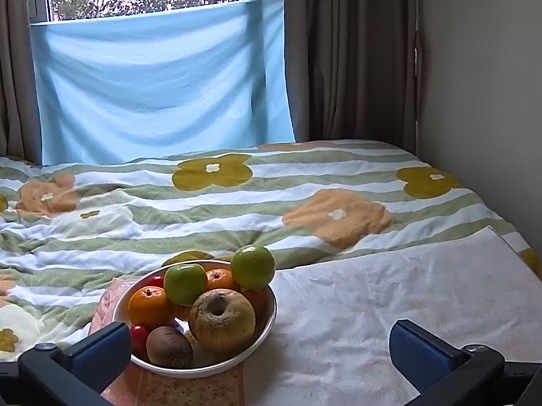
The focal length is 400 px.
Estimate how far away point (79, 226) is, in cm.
108.6
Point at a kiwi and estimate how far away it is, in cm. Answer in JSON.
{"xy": [167, 349], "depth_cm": 40.1}
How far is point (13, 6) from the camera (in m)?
1.161
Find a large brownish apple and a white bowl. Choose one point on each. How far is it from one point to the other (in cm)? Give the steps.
Large brownish apple: at (221, 320), depth ≈ 41.0 cm
White bowl: at (206, 363), depth ≈ 42.4 cm
Offset across the image ≈ 5.6 cm
Depth offset = 42.4 - 41.0 = 1.4 cm
Straight-line distance = √(offset across the image² + depth offset²) = √(5.6² + 1.4²) = 5.8 cm
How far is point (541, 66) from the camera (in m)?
0.862
